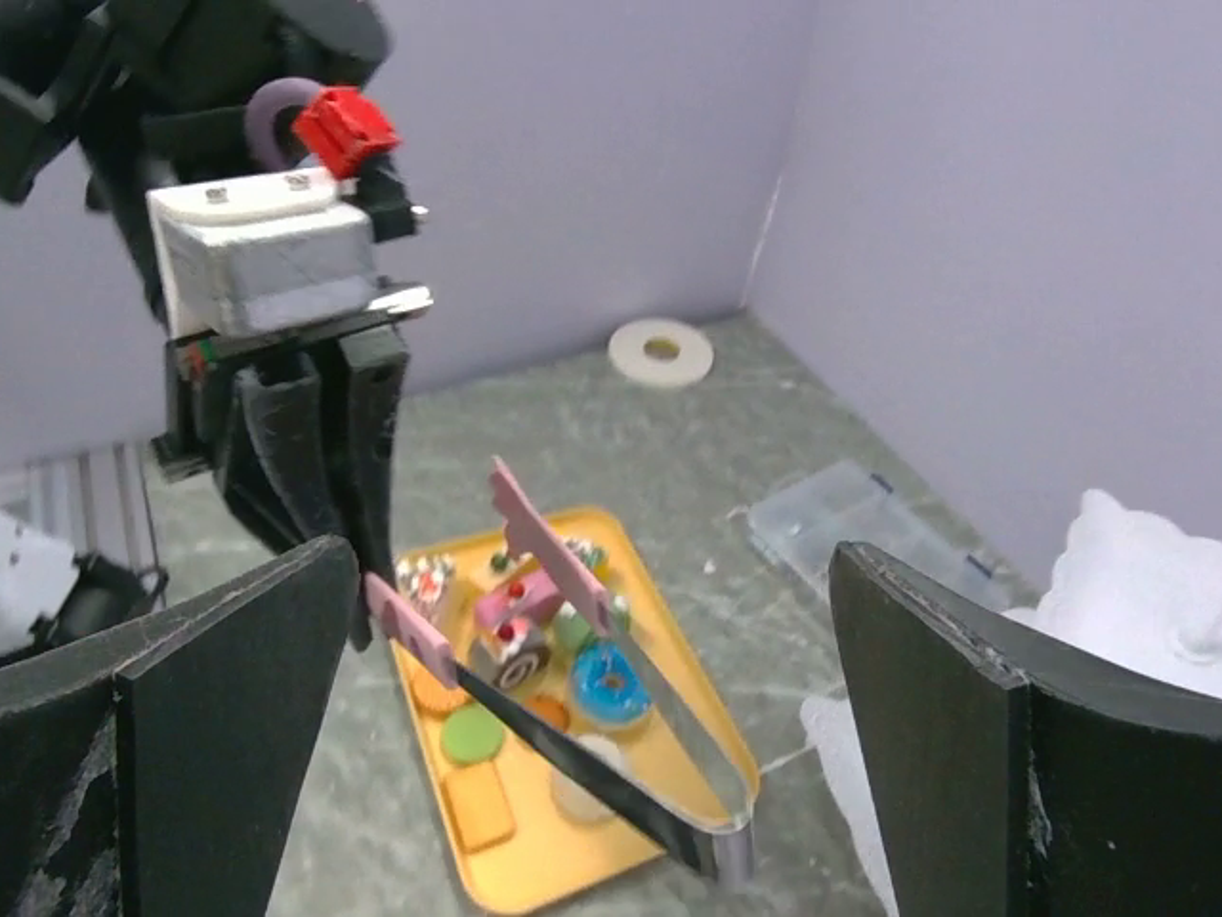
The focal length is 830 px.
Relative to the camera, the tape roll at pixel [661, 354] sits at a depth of 97.0 cm.
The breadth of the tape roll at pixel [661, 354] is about 12.3 cm.
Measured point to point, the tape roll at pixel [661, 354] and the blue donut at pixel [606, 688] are 45.7 cm apart.
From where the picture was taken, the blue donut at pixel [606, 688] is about 62.5 cm away.
